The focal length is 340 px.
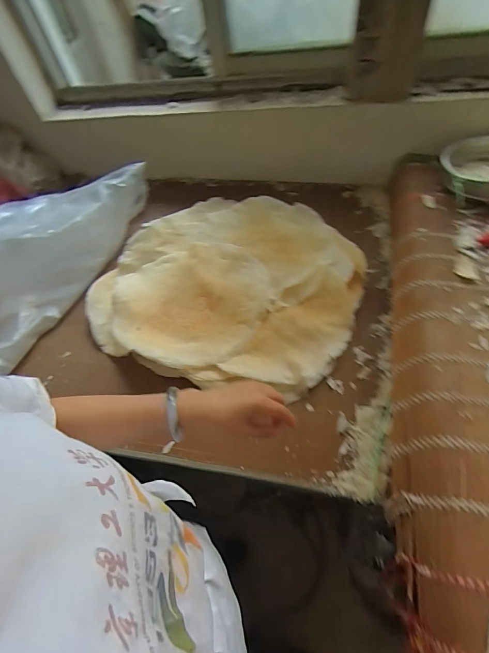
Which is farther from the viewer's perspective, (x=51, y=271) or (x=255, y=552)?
(x=255, y=552)

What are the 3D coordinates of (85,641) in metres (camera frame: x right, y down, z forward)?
(-0.077, 0.152, 0.162)

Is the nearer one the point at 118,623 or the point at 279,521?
the point at 118,623

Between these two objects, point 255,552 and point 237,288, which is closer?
point 237,288

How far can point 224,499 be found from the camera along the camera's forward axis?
50.10 inches

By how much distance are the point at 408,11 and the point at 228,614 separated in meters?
1.20

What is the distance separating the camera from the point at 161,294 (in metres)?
0.84

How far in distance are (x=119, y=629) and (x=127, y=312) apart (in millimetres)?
698

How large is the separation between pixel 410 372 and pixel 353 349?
0.17 meters

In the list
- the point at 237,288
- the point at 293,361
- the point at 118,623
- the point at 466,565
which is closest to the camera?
the point at 118,623

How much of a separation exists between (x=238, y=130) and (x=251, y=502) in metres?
1.29

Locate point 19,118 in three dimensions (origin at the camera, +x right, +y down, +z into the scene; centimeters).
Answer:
(-76.6, -70.8, 114.6)

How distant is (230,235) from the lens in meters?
0.93

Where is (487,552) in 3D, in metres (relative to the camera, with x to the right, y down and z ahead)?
(0.290, 0.269, 0.402)

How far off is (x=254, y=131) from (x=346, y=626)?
5.079 feet

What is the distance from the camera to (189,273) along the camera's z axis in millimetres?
870

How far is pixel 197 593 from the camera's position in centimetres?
28.4

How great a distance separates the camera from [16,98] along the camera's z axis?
1075mm

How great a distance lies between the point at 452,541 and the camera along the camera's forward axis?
1.360 ft

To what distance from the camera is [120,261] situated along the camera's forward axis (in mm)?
943

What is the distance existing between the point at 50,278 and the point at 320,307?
72.1 centimetres

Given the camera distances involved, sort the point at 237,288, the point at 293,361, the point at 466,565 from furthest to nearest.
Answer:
the point at 237,288 → the point at 293,361 → the point at 466,565

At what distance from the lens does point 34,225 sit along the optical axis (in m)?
0.90
